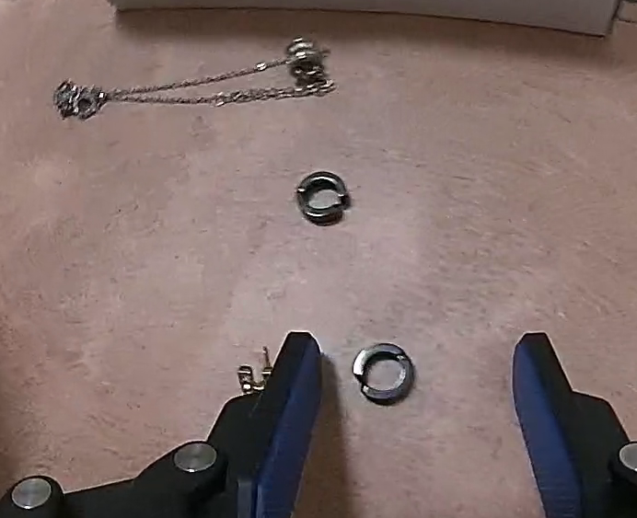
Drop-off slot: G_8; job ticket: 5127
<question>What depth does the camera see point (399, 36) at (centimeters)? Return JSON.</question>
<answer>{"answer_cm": 16.6}</answer>
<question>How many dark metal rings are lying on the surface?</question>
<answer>There are two dark metal rings.</answer>
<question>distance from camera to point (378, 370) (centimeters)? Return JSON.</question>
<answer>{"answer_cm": 13.1}</answer>
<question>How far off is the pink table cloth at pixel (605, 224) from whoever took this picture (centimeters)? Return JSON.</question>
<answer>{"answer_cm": 13.3}</answer>
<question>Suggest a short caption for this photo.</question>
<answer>Small metal jewellery before a gripper</answer>
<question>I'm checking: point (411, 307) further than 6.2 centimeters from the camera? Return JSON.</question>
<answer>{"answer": true}</answer>
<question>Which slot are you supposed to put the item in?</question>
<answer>It should go in slot G_8.</answer>
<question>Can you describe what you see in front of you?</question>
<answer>A pinkish, mottled surface has a few small pieces of jewellery-like metal on it, including a thin silver chain and dark ring-shaped pieces. A small gold-coloured item is partly hidden behind my left gripper finger. The edge of a pale, box-like object is visible at the top.</answer>
